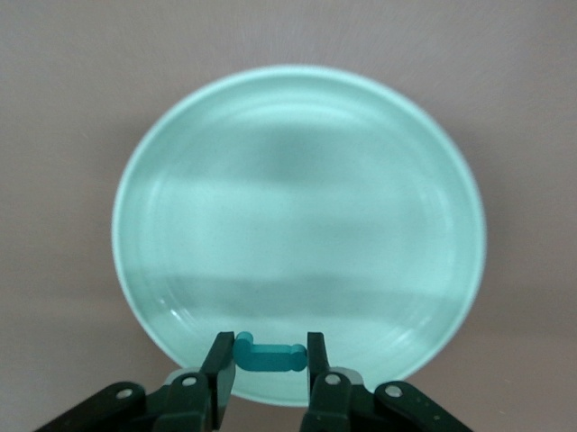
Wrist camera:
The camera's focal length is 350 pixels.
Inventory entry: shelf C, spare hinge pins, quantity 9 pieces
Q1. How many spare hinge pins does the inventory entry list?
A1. The entry lists 9 pieces.

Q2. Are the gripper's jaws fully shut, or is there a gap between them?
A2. There is a gap between the jaws, with a small teal piece held in it.

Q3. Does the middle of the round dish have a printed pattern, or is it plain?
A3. Plain, with no printed pattern

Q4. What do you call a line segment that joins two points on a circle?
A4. It is called a chord.

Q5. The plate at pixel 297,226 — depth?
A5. 20.5 centimetres.

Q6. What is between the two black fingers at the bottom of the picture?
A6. A small teal piece with rounded ends is between the two black fingers.

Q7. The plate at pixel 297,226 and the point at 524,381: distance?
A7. 19.1 centimetres.

